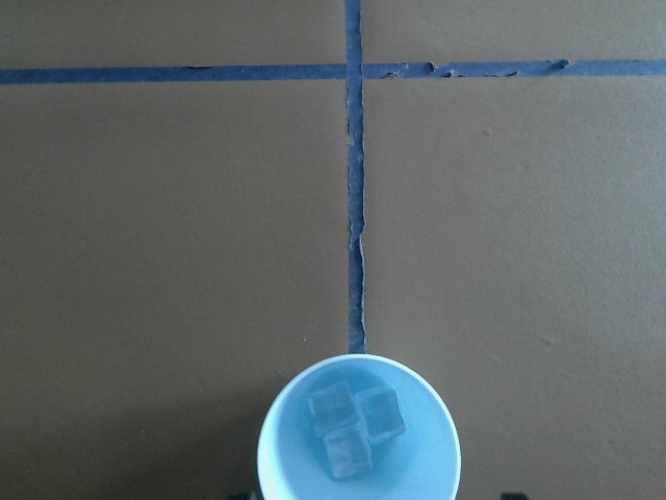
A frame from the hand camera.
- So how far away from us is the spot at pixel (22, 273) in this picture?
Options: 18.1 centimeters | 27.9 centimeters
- 27.9 centimeters
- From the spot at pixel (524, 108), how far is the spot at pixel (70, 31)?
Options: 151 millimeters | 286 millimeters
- 286 millimeters
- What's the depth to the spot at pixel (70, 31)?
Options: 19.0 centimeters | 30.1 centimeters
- 30.1 centimeters
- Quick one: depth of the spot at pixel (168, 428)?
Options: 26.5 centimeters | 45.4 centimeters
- 26.5 centimeters
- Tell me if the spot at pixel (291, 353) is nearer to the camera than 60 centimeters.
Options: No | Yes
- Yes
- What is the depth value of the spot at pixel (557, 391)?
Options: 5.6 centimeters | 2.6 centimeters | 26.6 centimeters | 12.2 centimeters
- 26.6 centimeters
